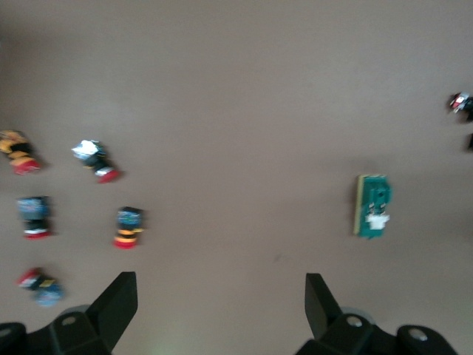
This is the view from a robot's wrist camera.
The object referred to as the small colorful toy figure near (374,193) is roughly 12.5 cm long.
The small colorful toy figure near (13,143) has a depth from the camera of 49.6 cm.
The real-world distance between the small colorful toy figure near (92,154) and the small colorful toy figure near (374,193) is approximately 51.5 cm.
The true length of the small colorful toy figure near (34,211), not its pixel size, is 7.8 cm.
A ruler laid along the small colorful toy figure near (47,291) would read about 8.1 cm.
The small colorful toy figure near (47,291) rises 3.0 cm from the table.
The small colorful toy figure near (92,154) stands 3.0 cm high.
